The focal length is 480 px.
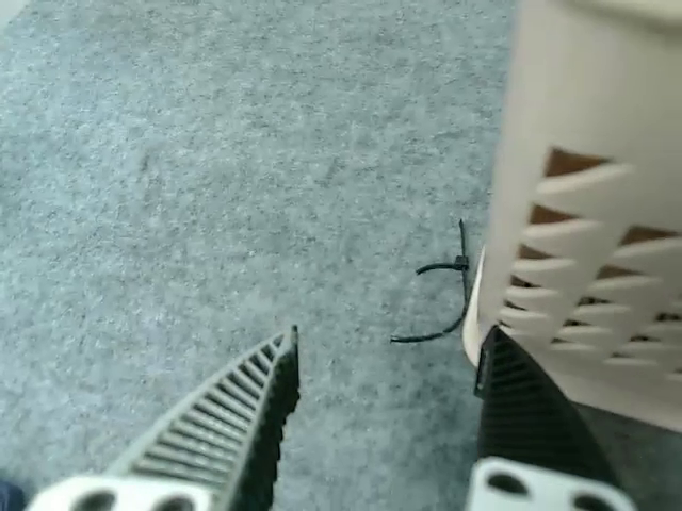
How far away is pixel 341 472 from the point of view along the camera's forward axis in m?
0.178

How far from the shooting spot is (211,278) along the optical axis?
22.6 centimetres

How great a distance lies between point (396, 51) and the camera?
27.4 cm

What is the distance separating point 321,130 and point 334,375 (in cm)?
13.1

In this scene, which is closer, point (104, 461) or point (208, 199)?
point (104, 461)

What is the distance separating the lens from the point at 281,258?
225 mm

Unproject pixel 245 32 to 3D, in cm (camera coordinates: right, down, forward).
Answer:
(-5.8, -13.9, 30.3)

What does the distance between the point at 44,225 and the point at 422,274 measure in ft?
0.657

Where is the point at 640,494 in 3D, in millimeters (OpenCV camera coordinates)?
(100, 79, 159)

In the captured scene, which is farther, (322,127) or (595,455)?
(322,127)

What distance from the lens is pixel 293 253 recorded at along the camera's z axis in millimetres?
225

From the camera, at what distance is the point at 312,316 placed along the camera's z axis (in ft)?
0.683

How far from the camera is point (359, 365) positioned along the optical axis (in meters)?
0.195

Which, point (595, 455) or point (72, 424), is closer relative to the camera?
point (595, 455)

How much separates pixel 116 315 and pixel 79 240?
53mm

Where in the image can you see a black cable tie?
(461,263)

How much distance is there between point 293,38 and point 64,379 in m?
0.223

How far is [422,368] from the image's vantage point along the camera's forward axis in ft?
0.627
